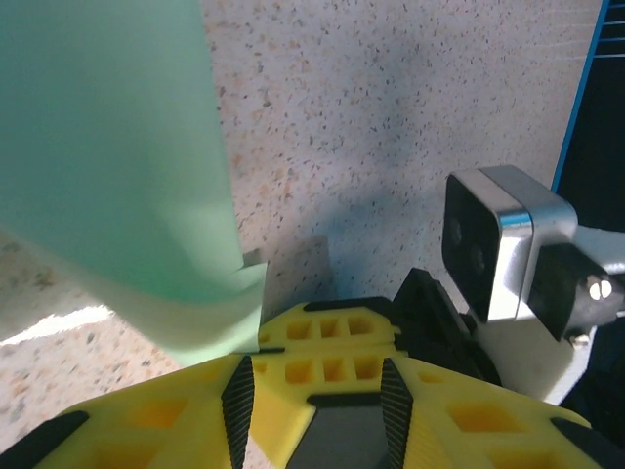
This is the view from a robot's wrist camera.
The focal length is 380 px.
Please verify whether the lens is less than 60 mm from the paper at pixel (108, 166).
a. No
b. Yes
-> a. No
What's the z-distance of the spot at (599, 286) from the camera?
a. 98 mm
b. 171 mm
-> a. 98 mm
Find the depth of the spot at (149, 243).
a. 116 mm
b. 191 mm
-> a. 116 mm
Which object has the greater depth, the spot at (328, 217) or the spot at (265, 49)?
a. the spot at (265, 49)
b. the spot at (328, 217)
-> b. the spot at (328, 217)
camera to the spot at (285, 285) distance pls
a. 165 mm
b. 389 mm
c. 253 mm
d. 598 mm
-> a. 165 mm
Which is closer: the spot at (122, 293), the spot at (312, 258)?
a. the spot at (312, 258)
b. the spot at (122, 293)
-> b. the spot at (122, 293)
